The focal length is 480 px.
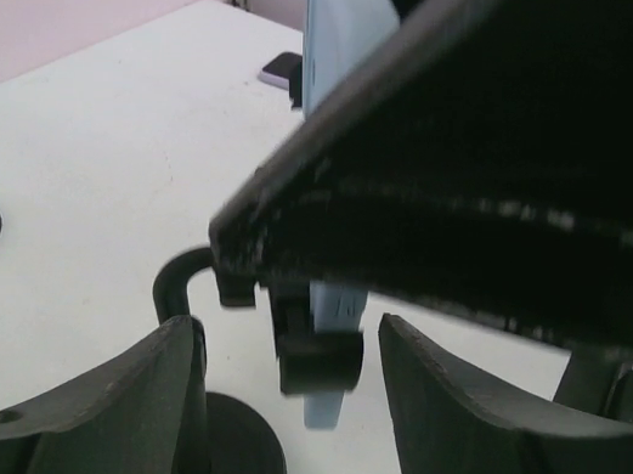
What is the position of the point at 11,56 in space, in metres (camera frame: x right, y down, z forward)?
(-0.386, -0.228, 0.587)

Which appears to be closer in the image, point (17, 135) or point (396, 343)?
point (396, 343)

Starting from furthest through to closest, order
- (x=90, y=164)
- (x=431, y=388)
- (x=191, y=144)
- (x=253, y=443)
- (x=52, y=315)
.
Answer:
(x=191, y=144)
(x=90, y=164)
(x=52, y=315)
(x=253, y=443)
(x=431, y=388)

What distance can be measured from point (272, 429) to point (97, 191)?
0.299m

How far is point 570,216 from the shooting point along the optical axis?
0.072m

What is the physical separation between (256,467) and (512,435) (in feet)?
0.870

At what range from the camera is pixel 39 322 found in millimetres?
357

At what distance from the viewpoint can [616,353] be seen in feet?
0.247

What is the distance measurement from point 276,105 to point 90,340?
367mm

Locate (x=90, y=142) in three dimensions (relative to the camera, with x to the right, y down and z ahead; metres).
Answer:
(-0.252, -0.105, 0.519)

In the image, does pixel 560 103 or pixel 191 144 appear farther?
pixel 191 144

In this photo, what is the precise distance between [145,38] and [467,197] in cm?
73.4

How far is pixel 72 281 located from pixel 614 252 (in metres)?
0.404

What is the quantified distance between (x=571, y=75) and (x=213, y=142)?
0.499 metres

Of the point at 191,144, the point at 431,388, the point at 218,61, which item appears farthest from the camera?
the point at 218,61

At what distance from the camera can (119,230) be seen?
17.01 inches

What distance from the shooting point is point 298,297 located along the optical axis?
0.127 meters

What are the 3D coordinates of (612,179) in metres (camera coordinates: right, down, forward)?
(0.043, -0.008, 0.071)

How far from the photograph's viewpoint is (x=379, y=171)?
79 millimetres

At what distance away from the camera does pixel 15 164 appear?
0.484 meters

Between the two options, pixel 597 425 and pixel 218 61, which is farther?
pixel 218 61

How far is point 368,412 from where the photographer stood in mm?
332

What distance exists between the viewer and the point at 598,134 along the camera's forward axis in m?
0.069
